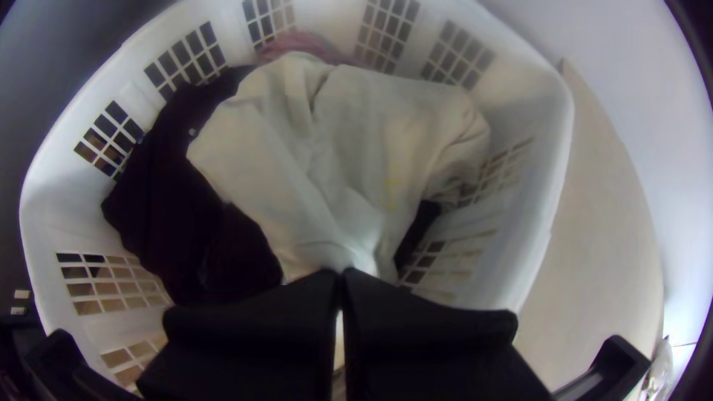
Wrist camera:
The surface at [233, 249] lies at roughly 11 in from the camera.
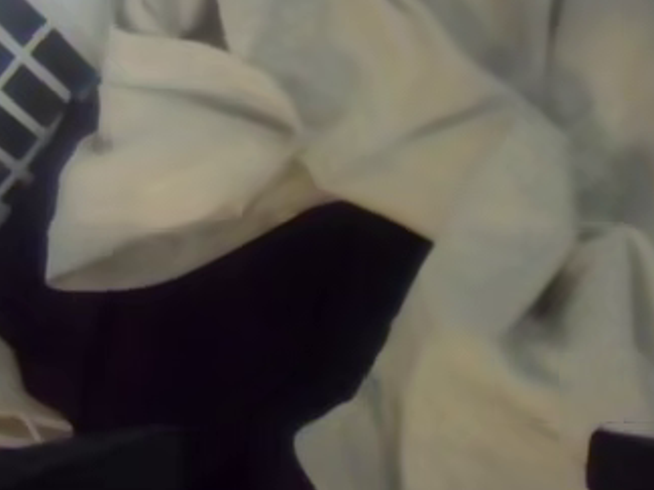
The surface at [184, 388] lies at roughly 12 in from the camera.
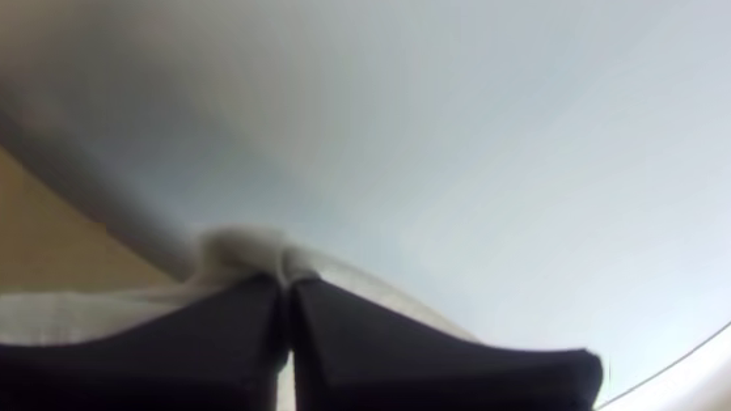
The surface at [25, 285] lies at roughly 13 in from the camera.
